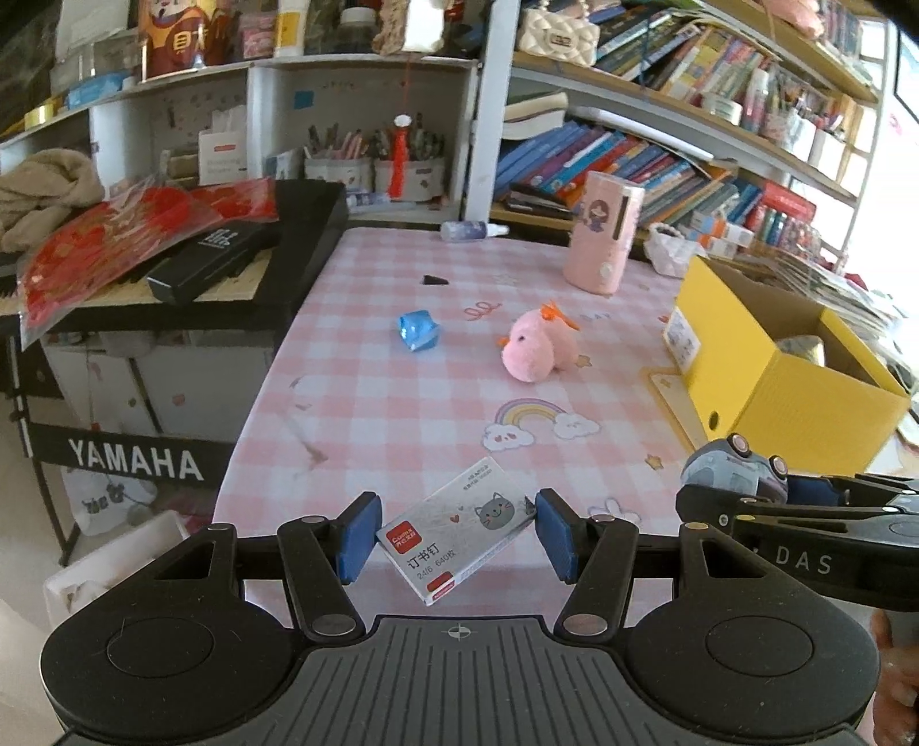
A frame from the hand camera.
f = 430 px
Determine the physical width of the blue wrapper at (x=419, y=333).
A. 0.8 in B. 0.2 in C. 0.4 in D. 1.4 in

D

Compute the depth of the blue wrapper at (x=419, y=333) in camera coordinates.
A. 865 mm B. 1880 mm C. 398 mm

C

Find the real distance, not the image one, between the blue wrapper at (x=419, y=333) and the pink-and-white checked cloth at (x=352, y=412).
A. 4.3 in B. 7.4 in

A

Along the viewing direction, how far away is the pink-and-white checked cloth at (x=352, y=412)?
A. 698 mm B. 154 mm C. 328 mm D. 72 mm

C

